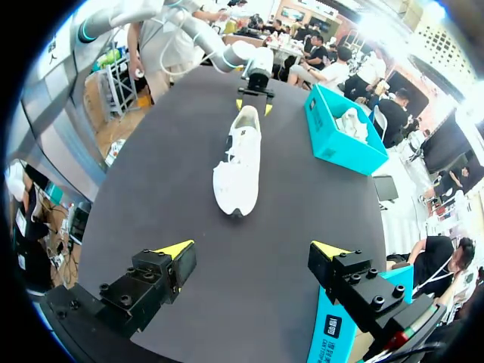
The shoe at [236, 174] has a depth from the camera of 33.5cm.
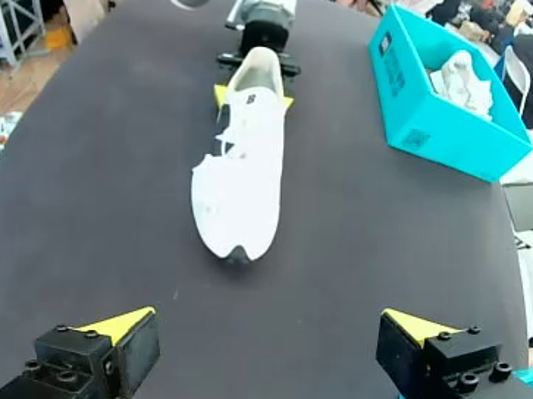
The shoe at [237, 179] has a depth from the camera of 33.5cm.
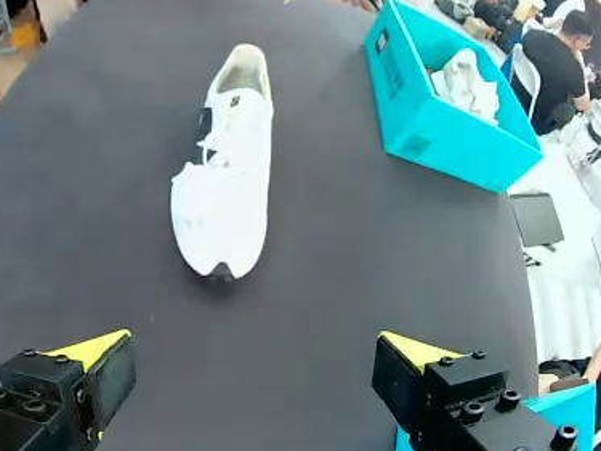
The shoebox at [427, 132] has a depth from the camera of 46.8cm.
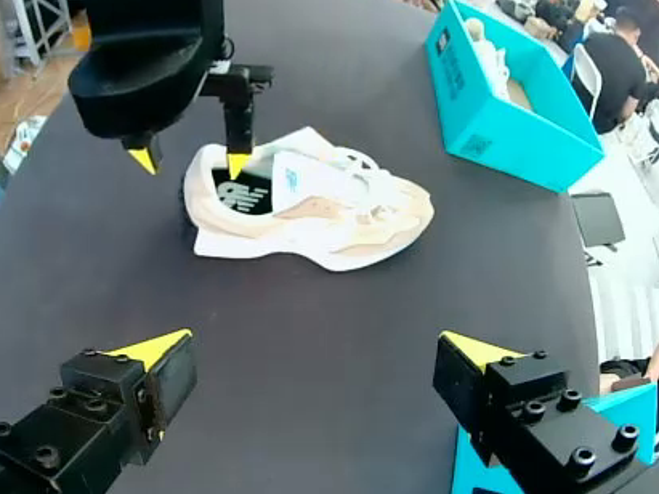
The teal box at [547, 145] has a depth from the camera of 46.1cm.
